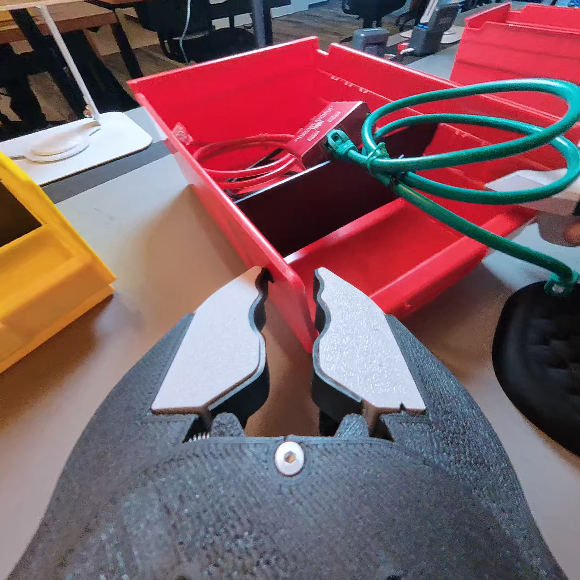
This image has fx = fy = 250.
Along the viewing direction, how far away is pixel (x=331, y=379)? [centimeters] approximately 7.0 cm
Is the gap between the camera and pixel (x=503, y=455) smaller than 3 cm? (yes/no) no
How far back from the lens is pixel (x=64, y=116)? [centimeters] approximately 202.5 cm
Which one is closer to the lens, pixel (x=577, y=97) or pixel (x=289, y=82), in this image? pixel (x=577, y=97)
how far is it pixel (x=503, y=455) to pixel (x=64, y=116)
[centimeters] approximately 309.3 cm
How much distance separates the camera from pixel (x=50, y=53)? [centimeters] approximately 85.6 cm
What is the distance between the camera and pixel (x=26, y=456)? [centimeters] approximately 15.4 cm
